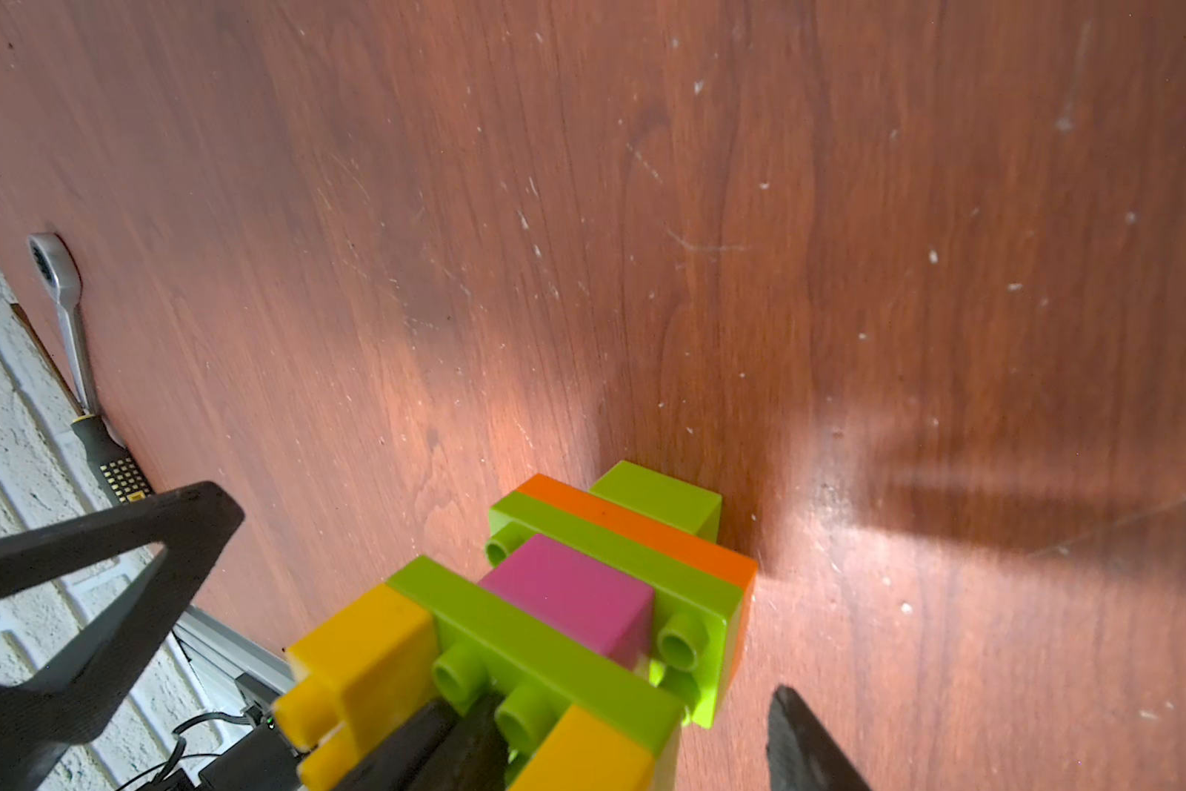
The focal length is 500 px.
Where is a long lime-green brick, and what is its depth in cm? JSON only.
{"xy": [526, 653], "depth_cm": 8.3}
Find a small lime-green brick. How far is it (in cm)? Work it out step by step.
Position in the image: (639, 489)
Endpoints: (604, 474), (719, 520)
Size in pixels = √((719 - 604)² + (520 - 474)²) = 124 px
Physical size ≈ 3.3 cm
Depth = focal length × physical size / size in pixels = 500 × 3.3 / 124 = 13.3 cm
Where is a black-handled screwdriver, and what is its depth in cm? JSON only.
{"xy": [111, 461], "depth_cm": 41.9}
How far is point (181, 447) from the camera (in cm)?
34.9
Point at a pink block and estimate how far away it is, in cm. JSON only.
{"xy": [590, 600], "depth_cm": 9.7}
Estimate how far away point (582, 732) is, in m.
0.07
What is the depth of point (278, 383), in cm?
23.8
